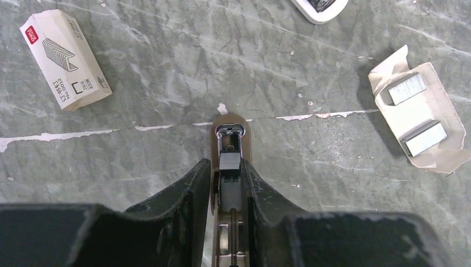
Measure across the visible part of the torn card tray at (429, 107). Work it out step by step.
Physical size ≈ 8.3 cm
Edges: (388, 57), (453, 170)
Apparent size = √((453 - 388)² + (170 - 57)²) = 130 px
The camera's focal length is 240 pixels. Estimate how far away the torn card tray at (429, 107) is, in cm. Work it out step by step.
Depth = focal length · physical size / apparent size = 240 · 8.3 / 130 = 15.3 cm
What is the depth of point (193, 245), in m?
0.09
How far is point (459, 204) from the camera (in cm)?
17.3
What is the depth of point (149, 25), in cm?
16.0
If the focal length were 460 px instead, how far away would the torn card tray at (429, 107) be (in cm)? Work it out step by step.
Depth = focal length · physical size / apparent size = 460 · 8.3 / 130 = 29.4 cm
